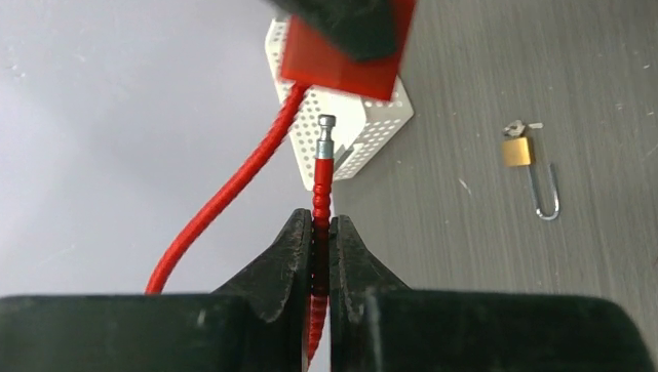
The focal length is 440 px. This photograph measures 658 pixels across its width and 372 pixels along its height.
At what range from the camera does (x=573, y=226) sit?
39.1 centimetres

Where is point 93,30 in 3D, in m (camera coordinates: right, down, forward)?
(-0.357, -0.237, 0.656)

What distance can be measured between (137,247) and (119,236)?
30 mm

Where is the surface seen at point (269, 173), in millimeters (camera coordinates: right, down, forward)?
(-103, -22, 770)

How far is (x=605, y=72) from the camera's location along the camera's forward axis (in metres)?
0.349

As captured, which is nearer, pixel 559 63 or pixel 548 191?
pixel 559 63

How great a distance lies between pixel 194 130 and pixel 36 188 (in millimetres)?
238

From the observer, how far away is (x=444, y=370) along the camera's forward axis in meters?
0.031

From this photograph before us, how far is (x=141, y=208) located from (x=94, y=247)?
3.30 inches

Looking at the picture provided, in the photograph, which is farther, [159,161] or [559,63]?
[159,161]

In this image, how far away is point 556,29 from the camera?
38.1 cm

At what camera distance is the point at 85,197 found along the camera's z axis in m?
0.641

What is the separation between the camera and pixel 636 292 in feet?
1.150

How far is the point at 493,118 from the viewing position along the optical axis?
454 mm

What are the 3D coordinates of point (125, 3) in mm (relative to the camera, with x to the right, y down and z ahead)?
(-320, -288, 679)

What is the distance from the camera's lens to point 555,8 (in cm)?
37.9

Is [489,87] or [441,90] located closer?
[489,87]

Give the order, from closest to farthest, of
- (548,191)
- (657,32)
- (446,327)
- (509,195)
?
(446,327)
(657,32)
(548,191)
(509,195)

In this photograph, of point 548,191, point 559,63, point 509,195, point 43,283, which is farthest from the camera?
point 43,283

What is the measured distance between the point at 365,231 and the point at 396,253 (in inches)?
3.12

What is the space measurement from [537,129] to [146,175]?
0.549 metres

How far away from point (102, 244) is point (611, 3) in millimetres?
673

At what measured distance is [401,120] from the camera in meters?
0.563
